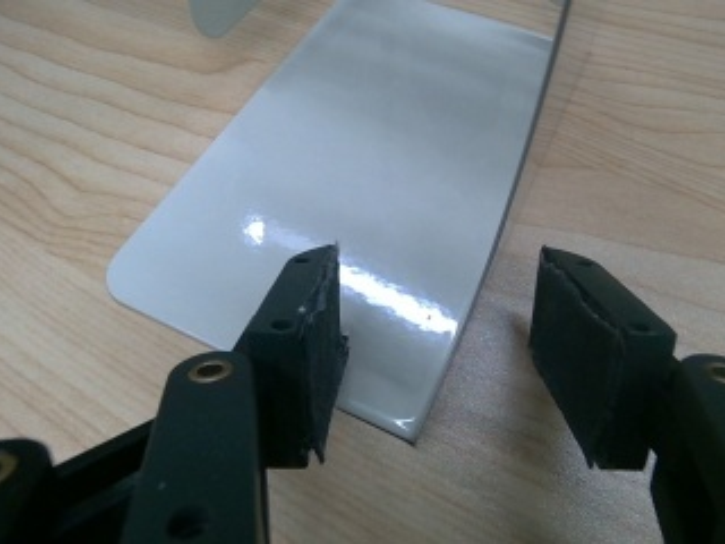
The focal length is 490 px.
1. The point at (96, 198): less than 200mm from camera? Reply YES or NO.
YES
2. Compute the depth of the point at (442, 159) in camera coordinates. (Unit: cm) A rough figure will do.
14cm
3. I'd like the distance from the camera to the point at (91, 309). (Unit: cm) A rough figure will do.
12cm
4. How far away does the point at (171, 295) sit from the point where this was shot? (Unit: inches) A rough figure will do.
5in
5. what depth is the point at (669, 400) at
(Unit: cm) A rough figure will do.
6cm
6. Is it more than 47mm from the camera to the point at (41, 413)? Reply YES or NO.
YES
